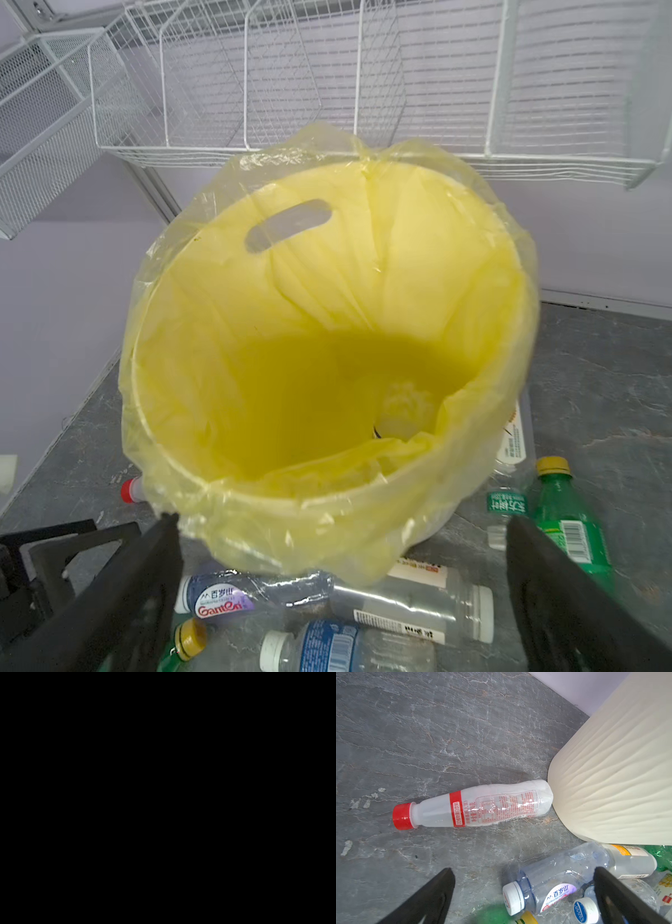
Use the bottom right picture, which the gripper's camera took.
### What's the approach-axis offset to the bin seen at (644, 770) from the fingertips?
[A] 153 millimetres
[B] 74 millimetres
[B] 74 millimetres

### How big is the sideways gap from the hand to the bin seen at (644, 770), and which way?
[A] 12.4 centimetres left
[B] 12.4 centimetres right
[B] 12.4 centimetres right

